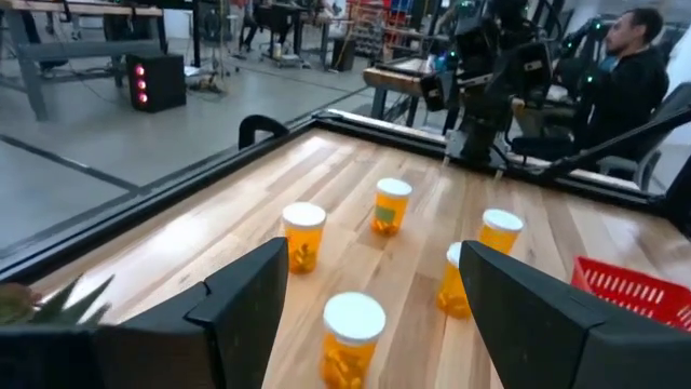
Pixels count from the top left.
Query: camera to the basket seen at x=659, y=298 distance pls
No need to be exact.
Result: About 37 centimetres.
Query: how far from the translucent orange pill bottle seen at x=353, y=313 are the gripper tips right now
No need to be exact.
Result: About 16 centimetres.
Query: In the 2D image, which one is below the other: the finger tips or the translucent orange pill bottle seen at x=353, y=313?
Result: The translucent orange pill bottle seen at x=353, y=313 appears below the finger tips in the 2D image.
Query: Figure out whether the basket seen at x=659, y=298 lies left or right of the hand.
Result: Right.
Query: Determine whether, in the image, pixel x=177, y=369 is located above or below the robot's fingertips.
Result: Pixel x=177, y=369 appears below the robot's fingertips in the image.
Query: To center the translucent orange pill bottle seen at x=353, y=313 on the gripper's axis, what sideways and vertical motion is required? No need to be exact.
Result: Left 1 centimetre; down 11 centimetres.
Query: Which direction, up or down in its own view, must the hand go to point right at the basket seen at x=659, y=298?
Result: Down.
